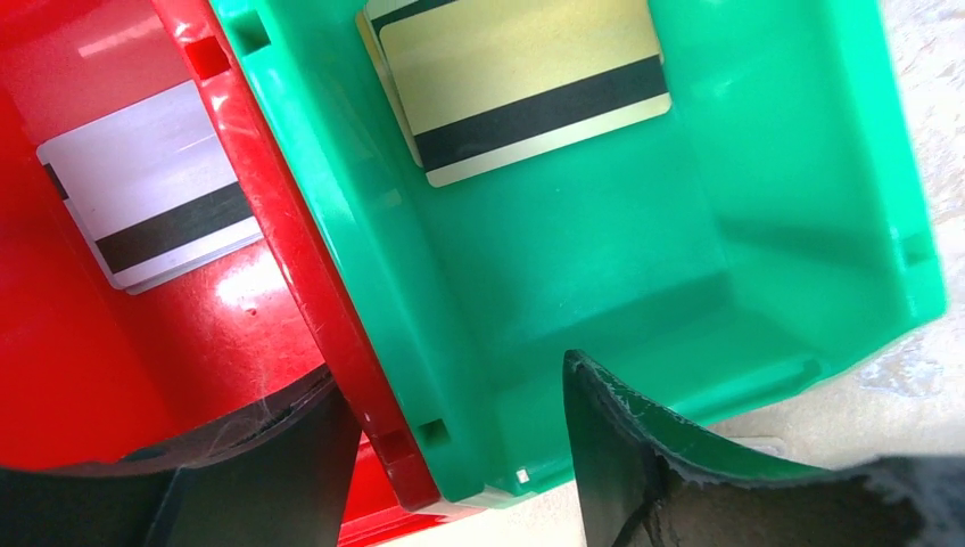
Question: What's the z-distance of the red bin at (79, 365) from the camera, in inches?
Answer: The camera is 6.2 inches from the red bin at (79, 365).

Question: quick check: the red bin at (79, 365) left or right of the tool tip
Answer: Hmm, left.

